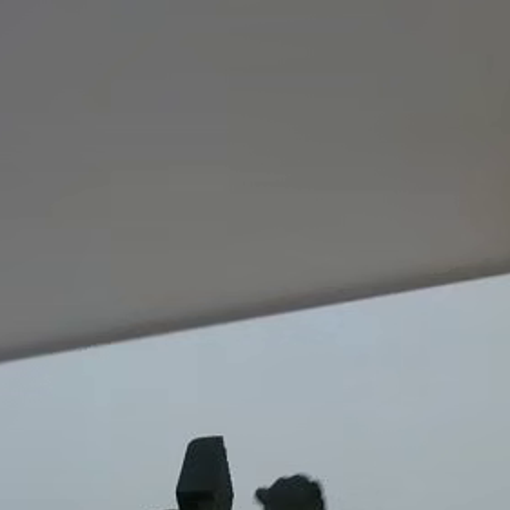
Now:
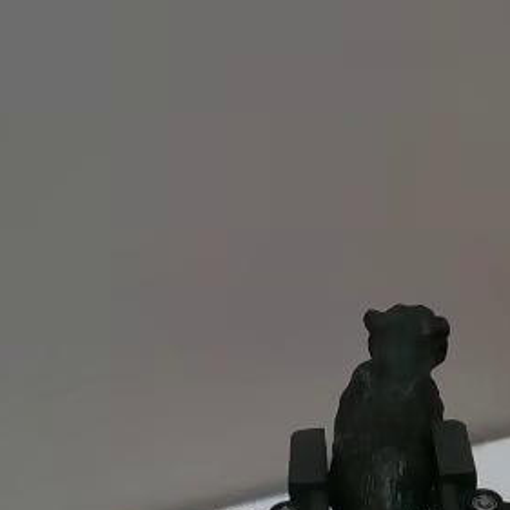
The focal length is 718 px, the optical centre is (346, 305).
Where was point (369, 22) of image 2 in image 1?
out of view
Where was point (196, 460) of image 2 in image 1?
[164, 273]
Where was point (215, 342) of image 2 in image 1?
[186, 138]
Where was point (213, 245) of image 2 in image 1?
[187, 21]
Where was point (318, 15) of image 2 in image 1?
out of view
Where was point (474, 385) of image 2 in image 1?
[456, 216]
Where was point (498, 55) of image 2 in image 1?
out of view
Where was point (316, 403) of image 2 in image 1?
[291, 221]
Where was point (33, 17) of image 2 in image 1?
out of view
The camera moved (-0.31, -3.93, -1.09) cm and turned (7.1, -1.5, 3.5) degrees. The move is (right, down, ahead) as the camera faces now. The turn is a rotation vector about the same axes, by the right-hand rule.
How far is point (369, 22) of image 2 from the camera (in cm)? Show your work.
Match in image 1: out of view, so can't triangulate
Estimated depth ≈ 22.3 cm
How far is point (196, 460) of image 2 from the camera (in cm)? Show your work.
Match in image 1: (164, 273)
Lens distortion: small
With the camera's turn undone = (164, 273) rotated by (-7.1, 1.5, -3.5) degrees = (184, 373)
Disparity in y = 373 − 460 = -87 px
Pixels from centre = 373 − 305 = 68 px
Depth = (focal length × move down − pixels from centre × move ahead) / disparity = (718 × (-3.93) − 68 × (-1.09)) / (-87) = (-2821.74 − (-74.12)) / (-87) = -2747.62 / (-87) = 31.6 cm
